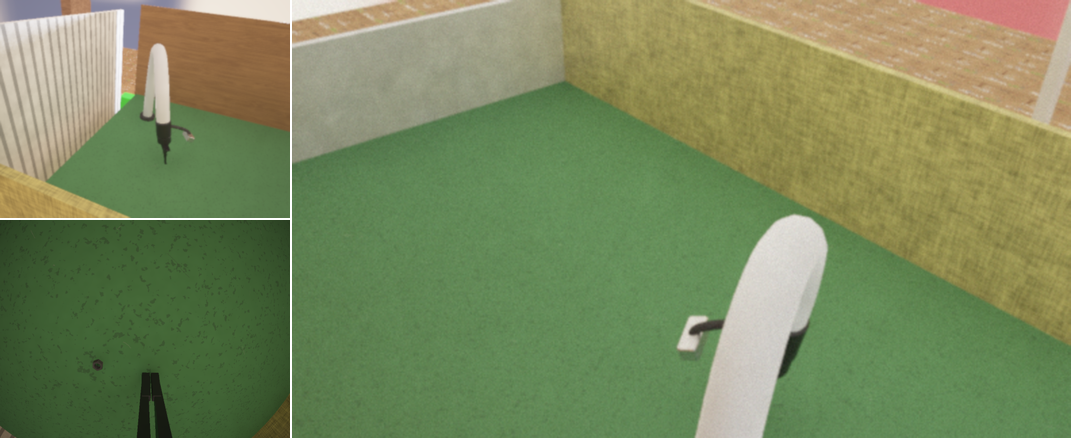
[INFO] the spot at pixel [69, 275] distance to camera (meters): 0.106
[INFO] the nut at [96, 366] depth from viewpoint (meters): 0.130
[INFO] camera-nearest of the spot at pixel [213, 324] and the spot at pixel [144, 248]: spot at pixel [144, 248]
[INFO] the spot at pixel [87, 415]–the nut at [96, 366] distance (meters): 0.087
[INFO] the spot at pixel [87, 415] camera range (meters): 0.152
[INFO] the spot at pixel [197, 334] distance from viewpoint (meters): 0.135
[INFO] the spot at pixel [69, 275] → the spot at pixel [188, 328] length (meters): 0.124
[INFO] straight-line distance the spot at pixel [279, 268] to the spot at pixel [197, 334] (meters): 0.180
